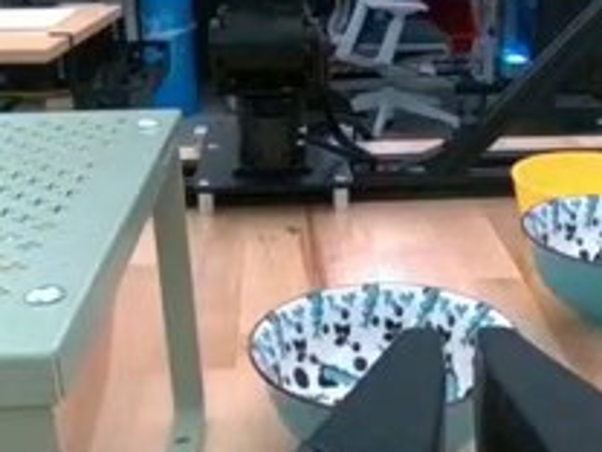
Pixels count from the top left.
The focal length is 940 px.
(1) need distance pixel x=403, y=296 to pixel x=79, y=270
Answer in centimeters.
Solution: 22.8cm
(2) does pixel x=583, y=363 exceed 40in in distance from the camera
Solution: No
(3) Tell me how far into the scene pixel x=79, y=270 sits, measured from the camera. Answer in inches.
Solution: 9.8in
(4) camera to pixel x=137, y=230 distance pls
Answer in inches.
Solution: 11.9in
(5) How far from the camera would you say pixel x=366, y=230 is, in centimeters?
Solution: 70.5cm
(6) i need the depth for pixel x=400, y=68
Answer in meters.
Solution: 3.534m
